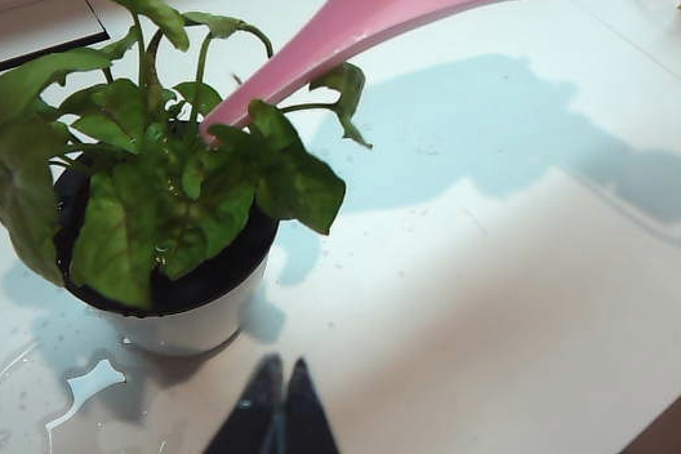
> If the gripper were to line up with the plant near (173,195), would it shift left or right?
Left.
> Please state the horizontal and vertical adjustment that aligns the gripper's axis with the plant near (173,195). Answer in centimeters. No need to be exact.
Left by 7 cm, down by 7 cm.
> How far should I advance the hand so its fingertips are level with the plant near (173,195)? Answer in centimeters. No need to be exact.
15 cm.
